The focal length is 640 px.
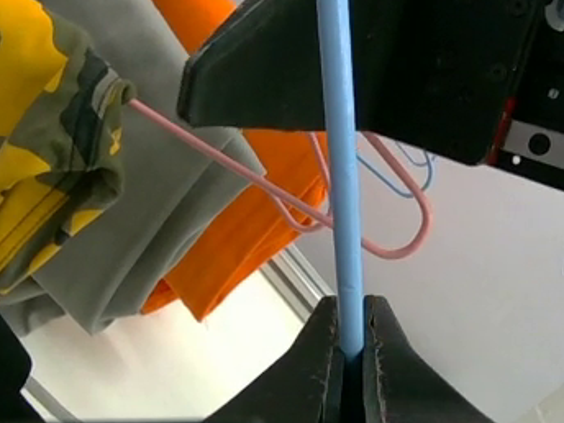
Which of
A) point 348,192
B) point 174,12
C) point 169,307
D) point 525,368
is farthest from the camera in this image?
point 525,368

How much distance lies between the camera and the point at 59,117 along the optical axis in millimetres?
279

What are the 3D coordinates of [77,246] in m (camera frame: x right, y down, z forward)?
(-0.130, 0.023, 0.425)

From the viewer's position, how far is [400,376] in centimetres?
9.2

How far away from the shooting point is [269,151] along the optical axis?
50.5cm

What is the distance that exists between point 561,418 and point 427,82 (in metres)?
0.425

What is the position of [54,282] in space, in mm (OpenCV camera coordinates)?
(-150, 48, 442)

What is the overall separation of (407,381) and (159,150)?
0.319 m

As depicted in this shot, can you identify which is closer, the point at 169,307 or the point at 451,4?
the point at 451,4

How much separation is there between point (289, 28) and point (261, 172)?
9.15 inches

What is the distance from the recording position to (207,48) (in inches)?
5.41

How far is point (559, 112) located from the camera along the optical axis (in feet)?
0.569

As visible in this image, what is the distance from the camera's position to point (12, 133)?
0.934 feet

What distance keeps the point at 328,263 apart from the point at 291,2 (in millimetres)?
819

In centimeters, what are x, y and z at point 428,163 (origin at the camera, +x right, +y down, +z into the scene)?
(19.8, -6.5, 84.9)

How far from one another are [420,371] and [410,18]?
121mm

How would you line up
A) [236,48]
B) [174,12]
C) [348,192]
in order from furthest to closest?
[174,12] > [236,48] > [348,192]

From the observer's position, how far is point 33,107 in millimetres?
286

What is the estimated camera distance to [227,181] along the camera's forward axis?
382mm

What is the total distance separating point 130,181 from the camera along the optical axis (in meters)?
0.400

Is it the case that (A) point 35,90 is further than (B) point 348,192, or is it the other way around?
(A) point 35,90

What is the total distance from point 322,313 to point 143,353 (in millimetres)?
524

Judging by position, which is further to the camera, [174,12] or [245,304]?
[245,304]
